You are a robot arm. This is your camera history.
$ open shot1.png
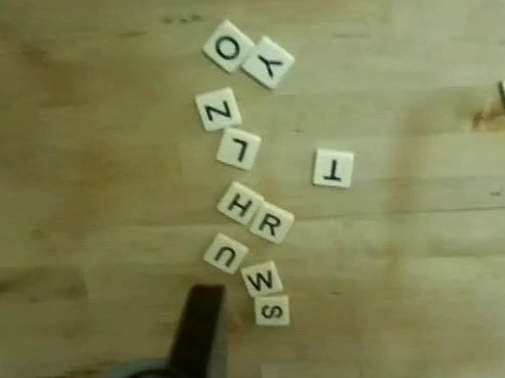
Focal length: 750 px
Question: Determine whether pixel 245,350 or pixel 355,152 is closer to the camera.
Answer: pixel 355,152

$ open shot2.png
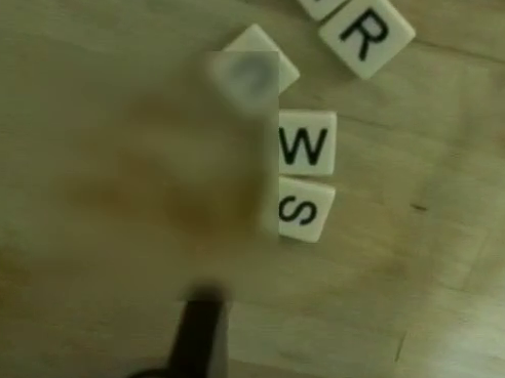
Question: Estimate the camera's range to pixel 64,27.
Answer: 20.4 cm

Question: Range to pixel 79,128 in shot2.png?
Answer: 21.7 cm

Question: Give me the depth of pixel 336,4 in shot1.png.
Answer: 35.0 cm

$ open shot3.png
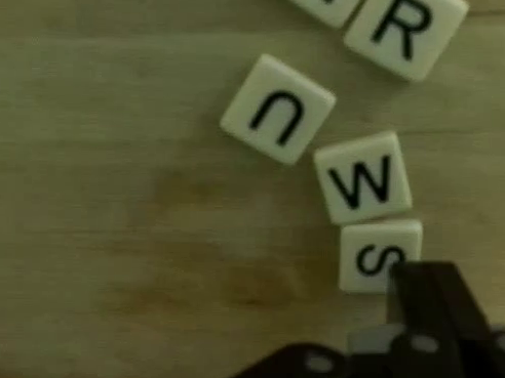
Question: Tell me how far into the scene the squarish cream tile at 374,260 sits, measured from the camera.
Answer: 17.7 cm

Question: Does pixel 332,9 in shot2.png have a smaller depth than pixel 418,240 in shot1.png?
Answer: yes

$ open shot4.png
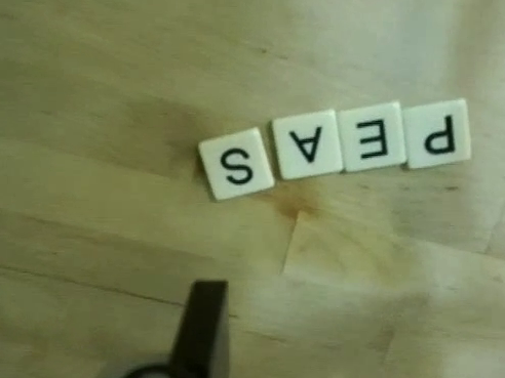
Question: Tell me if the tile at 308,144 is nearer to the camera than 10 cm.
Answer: no

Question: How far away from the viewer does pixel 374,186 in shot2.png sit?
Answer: 22.1 cm

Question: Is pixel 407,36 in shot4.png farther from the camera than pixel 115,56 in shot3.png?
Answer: yes

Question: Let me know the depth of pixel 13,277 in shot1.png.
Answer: 43.2 cm

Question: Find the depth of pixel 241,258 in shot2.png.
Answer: 23.5 cm

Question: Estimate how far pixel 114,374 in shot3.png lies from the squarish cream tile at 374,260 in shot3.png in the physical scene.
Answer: 7.8 cm

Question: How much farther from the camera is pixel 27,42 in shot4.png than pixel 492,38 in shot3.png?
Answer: 6.6 cm

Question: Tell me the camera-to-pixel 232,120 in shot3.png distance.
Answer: 16.2 cm

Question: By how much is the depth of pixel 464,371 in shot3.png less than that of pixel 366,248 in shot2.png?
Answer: 10.9 cm

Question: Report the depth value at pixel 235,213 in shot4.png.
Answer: 23.5 cm

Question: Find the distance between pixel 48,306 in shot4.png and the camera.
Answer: 24.8 cm

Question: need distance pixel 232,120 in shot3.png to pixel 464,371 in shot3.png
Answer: 7.2 cm

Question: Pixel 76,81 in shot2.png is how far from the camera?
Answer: 21.1 cm

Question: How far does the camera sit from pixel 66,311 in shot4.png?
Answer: 24.8 cm

